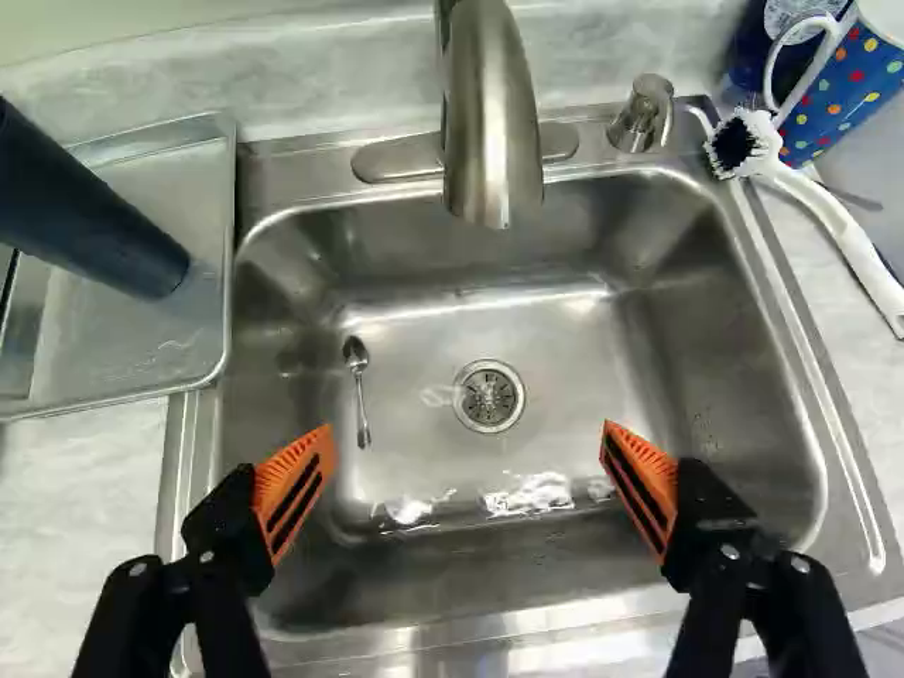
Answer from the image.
(1) If the hand sits mid-frame, which side of it, left or right, has less room to spare because of the metal tray at (82, 345)?
Solution: Left.
(2) From the camera's view, would pushing the faucet on its right side make it slide toward the dark cup?
Solution: Yes.
(3) Which of the drain or the dark cup could the wrist camera touch with a shorter straight move?
Solution: The dark cup.
(4) Which way should the dark cup slide to get farther from the centre of the photo, right or left?
Solution: Left.
(5) Turn this picture through a half turn: is the metal tray at (82, 345) then on the right or left of it?
Solution: Right.
